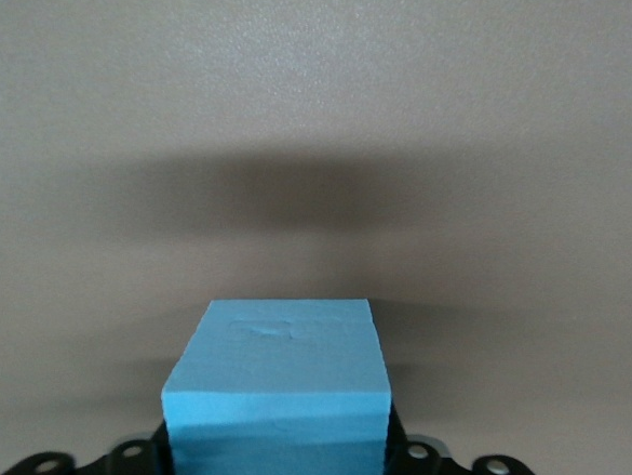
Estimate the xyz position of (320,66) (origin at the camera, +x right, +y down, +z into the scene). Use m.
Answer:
(0.001, -0.057, 0.140)

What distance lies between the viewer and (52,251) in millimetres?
157

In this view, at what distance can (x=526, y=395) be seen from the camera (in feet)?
0.592

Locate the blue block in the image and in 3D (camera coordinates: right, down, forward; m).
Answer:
(277, 404), at (-0.011, 0.046, 0.113)

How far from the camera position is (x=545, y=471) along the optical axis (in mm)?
194

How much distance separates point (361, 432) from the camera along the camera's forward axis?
11.6 cm

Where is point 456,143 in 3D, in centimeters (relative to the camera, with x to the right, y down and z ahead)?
(4.9, -3.3, 14.8)

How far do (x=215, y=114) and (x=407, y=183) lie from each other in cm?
7.2

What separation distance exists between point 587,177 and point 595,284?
4.4 cm

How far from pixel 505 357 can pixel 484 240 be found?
54mm

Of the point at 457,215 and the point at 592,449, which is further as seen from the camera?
the point at 592,449

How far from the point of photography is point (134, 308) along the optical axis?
0.539 feet

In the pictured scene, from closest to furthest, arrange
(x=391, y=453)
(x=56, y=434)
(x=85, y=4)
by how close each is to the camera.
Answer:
(x=391, y=453)
(x=85, y=4)
(x=56, y=434)

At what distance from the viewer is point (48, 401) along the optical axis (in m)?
0.177

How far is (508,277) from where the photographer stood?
16.3 cm

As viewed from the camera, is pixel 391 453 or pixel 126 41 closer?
pixel 391 453

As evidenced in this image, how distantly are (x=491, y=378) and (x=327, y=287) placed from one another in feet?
0.270

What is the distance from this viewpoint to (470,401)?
18.1cm
